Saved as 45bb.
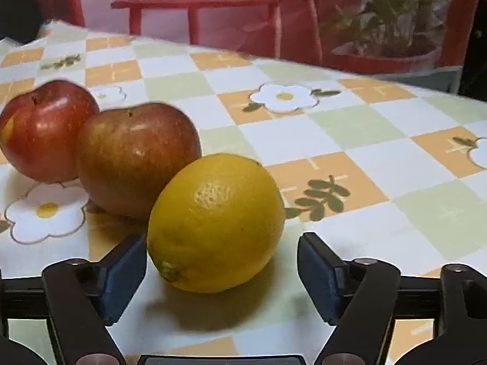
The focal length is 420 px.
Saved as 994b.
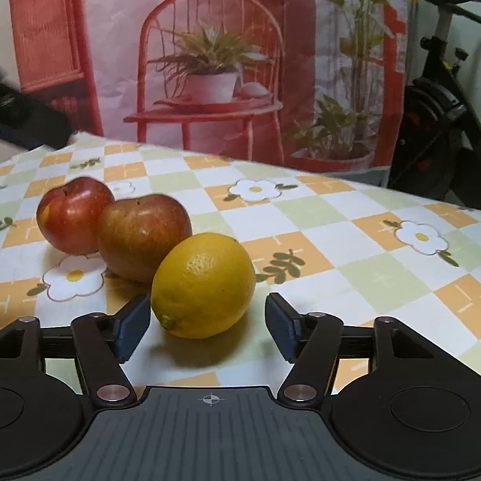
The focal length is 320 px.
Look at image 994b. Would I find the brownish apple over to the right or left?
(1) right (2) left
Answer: (2) left
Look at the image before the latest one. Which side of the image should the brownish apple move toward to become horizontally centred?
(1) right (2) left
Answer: (1) right
